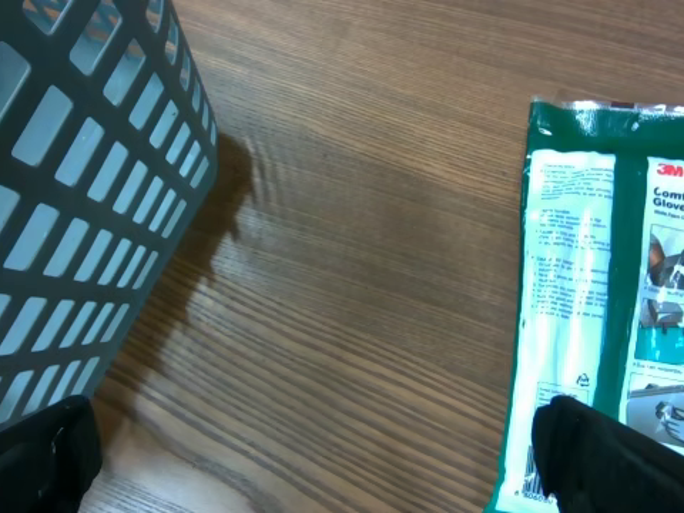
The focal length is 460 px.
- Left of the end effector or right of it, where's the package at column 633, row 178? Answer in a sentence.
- The package at column 633, row 178 is positioned to the gripper's right.
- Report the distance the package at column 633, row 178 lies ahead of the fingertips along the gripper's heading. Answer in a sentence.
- Counting only the direction the gripper points, the package at column 633, row 178 is ahead of the jaw tips by 22.3 centimetres.
